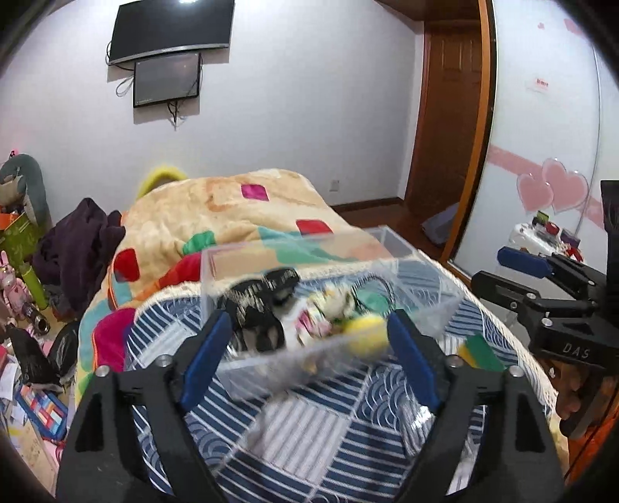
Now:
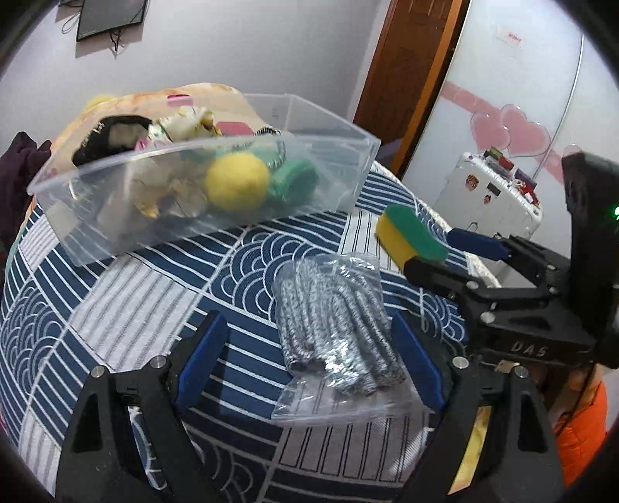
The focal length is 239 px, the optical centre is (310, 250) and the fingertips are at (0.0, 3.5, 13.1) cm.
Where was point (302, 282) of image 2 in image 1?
[415, 406]
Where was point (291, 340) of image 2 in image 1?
[411, 442]
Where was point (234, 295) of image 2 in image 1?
[372, 416]
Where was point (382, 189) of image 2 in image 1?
[464, 316]
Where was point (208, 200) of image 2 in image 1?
[352, 356]
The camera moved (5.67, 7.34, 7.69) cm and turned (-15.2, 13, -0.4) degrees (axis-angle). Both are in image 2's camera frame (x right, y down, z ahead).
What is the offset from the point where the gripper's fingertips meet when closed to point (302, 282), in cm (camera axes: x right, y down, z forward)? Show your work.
Same point in image 1: (415, 406)
Lens distortion: too large to triangulate
Estimated depth ≈ 13.5 cm
Right of the camera = (x - centre x) * depth / focal length = (302 - 310) * 13.5 / 239 = -0.5 cm
Down from the camera = (y - centre y) * depth / focal length = (282 - 250) * 13.5 / 239 = 1.8 cm
From the fingertips = (right, down, depth) - fingertips = (-0.5, 1.8, 13.5) - (0.0, 3.5, 13.1) = (-0.5, -1.7, 0.4) cm
Between the fingers? maybe
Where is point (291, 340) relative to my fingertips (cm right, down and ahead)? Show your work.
Same point in image 1: (411, 442)
Lens distortion: too large to triangulate
Estimated depth ≈ 11.2 cm
Right of the camera ≈ -0.9 cm
Down from the camera ≈ 4.4 cm
From the fingertips = (right, down, depth) - fingertips = (-0.9, 4.4, 11.2) - (0.0, 3.5, 13.1) = (-0.9, 0.9, -1.9) cm
Between the fingers? yes
